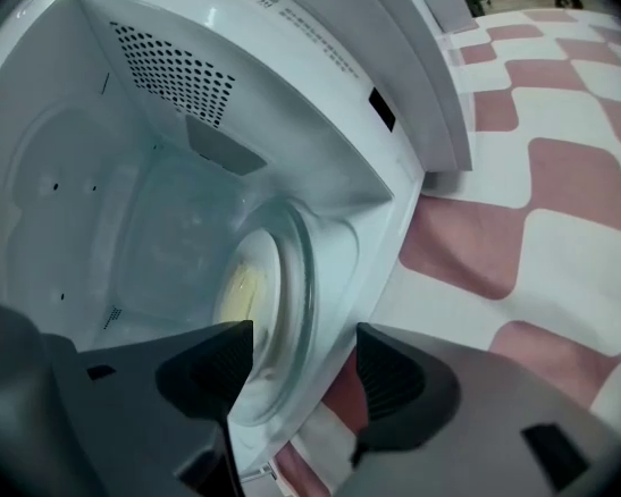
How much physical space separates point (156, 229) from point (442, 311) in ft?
1.104

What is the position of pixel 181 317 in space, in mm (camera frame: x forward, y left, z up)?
(252, 230, -125)

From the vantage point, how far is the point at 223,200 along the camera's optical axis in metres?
0.250

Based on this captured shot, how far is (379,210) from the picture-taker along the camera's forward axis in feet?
0.309

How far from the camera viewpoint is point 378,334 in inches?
2.88

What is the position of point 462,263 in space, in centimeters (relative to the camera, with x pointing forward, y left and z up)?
(8.9, -9.7, -1.1)

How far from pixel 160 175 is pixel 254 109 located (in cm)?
22.6

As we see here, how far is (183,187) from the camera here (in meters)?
0.208

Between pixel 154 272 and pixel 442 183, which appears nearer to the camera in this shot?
pixel 442 183

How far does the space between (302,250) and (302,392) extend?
9.9cm

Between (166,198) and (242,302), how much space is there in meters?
0.194

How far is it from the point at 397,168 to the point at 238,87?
0.086 meters

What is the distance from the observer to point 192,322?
0.260 metres

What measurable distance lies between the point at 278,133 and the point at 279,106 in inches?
0.83

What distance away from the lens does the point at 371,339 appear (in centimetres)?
7.4

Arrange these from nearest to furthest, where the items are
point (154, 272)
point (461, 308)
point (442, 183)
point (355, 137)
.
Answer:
point (355, 137)
point (461, 308)
point (442, 183)
point (154, 272)

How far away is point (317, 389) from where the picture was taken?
0.100 metres

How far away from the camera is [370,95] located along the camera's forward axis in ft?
0.194

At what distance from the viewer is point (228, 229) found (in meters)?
0.272

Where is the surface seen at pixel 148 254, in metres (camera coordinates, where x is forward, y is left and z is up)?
(0.200, 0.245, -0.012)

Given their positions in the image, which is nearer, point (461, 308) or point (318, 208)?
point (461, 308)

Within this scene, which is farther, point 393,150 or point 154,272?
point 154,272

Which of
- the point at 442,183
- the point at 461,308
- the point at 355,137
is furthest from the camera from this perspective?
the point at 442,183
